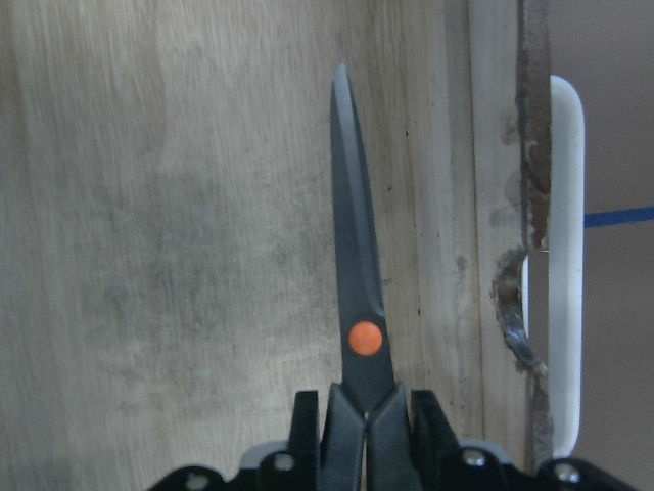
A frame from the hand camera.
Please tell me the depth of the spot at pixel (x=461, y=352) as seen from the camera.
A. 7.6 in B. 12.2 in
A. 7.6 in
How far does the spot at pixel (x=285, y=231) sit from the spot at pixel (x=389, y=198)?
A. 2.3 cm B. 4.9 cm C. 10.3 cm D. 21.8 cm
B. 4.9 cm
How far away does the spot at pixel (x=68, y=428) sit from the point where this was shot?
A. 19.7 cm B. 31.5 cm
A. 19.7 cm
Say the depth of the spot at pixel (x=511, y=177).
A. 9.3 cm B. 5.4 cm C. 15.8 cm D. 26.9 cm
C. 15.8 cm
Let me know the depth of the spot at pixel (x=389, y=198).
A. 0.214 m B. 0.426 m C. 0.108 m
A. 0.214 m
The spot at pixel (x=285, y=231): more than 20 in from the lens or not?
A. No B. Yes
A. No
